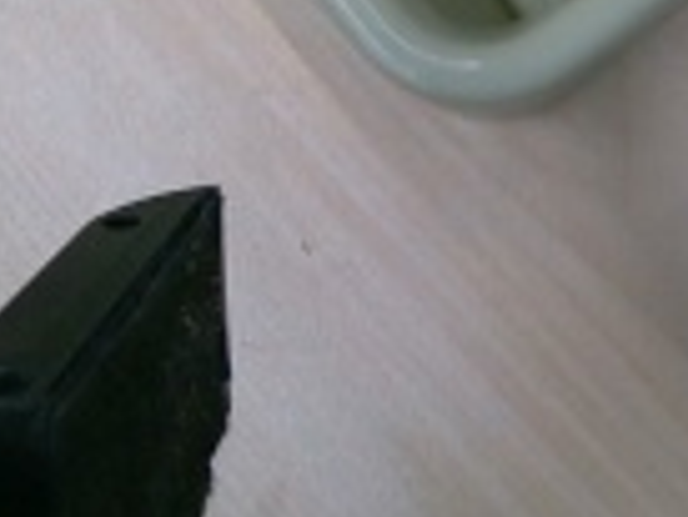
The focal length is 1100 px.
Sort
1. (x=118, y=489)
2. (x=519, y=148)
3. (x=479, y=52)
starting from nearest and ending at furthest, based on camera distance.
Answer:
(x=118, y=489), (x=479, y=52), (x=519, y=148)

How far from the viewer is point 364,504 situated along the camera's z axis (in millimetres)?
183

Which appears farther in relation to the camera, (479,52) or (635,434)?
(635,434)

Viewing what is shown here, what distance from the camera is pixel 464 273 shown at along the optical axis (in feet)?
0.573

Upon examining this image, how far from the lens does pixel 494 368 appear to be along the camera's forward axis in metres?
0.176

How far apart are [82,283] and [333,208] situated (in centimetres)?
9.6

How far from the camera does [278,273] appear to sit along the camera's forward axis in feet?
0.594

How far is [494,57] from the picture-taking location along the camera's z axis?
137mm

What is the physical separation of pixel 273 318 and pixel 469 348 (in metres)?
0.032

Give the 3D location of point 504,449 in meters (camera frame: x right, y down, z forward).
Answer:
(0.026, 0.031, 0.177)

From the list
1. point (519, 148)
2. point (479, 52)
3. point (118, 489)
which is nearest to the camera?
point (118, 489)

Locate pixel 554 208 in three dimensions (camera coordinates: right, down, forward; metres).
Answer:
(0.034, -0.008, 0.170)

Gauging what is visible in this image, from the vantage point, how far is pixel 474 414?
0.177 metres

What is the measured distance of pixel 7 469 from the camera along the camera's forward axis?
0.070m

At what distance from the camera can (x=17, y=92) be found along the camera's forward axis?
7.32 inches

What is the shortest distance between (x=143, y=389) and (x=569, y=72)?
7.7cm

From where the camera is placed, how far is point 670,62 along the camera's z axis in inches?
6.41

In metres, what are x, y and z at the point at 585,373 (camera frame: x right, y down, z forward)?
(0.039, 0.018, 0.173)

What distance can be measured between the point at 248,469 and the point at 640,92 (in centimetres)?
8.9

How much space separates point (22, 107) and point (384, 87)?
0.060 m

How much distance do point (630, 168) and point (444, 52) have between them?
44 mm

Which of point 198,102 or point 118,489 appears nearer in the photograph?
point 118,489

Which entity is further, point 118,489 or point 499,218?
point 499,218
